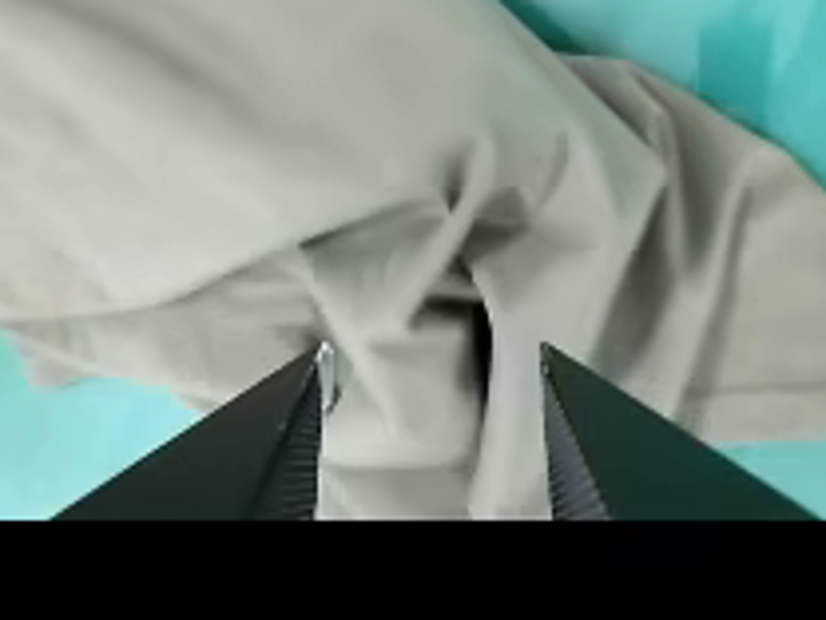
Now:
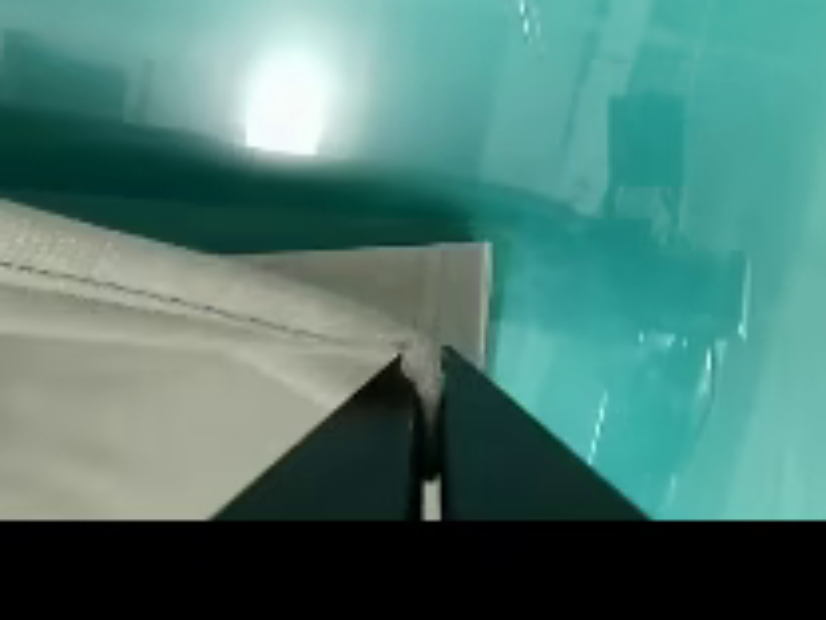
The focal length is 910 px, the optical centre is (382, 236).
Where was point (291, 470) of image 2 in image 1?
on the gripper
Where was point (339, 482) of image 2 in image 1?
on the gripper
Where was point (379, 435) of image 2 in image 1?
on the gripper
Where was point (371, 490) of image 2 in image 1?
on the gripper
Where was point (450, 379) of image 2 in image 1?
on the gripper
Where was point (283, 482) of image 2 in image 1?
on the gripper
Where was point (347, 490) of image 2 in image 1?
on the gripper
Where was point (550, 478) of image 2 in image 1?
on the gripper
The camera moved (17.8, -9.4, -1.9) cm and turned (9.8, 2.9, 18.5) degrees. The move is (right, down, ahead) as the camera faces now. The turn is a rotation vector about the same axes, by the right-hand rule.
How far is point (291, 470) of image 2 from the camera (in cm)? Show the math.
Same point in image 1: it moves with the camera, so can't triangulate
Depth by eye: about 11.6 cm
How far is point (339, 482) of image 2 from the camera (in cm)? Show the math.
Same point in image 1: it moves with the camera, so can't triangulate
Depth by eye: about 11.2 cm
